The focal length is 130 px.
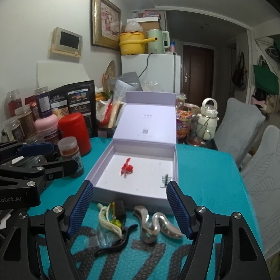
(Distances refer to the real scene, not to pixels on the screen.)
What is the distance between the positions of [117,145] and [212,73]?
3.88 m

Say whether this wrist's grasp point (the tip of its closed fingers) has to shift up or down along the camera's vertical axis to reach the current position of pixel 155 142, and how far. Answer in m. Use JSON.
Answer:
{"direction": "up", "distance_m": 0.036}

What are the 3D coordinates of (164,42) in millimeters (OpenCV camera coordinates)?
(224, -849, 909)

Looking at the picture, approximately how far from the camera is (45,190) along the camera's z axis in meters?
0.31

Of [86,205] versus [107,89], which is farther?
[107,89]

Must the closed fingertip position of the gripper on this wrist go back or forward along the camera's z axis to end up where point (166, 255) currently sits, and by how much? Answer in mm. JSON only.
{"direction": "forward", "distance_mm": 54}

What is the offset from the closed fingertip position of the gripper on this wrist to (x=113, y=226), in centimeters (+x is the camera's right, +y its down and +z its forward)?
(-3.9, 12.0, 8.1)

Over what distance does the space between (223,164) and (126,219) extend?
1.244 ft

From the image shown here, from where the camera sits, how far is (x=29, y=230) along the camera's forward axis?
0.142ft

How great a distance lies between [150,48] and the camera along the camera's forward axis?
93.4 cm

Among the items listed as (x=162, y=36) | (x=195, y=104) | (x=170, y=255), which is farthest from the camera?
(x=195, y=104)

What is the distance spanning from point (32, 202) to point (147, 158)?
15.79 inches

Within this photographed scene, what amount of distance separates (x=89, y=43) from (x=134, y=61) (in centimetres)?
42.1

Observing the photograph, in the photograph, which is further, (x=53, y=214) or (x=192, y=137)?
(x=192, y=137)

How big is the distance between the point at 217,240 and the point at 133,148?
1.276ft

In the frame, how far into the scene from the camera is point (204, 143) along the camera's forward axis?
52.0 centimetres

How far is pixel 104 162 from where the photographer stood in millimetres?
400

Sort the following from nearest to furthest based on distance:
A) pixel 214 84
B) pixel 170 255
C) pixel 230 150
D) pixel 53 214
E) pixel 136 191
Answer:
pixel 53 214 < pixel 170 255 < pixel 136 191 < pixel 230 150 < pixel 214 84

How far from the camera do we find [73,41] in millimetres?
513

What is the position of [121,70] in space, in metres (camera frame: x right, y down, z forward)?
(-0.177, -0.692, 1.180)

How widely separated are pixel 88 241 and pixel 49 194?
0.19 metres

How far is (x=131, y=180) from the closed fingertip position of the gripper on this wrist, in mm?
251

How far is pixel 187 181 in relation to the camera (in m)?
0.36

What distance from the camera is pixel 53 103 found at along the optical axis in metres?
0.44

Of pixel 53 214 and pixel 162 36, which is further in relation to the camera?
pixel 162 36

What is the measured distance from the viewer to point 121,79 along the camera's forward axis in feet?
2.24

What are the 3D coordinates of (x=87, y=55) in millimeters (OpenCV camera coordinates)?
(-328, -561, 689)
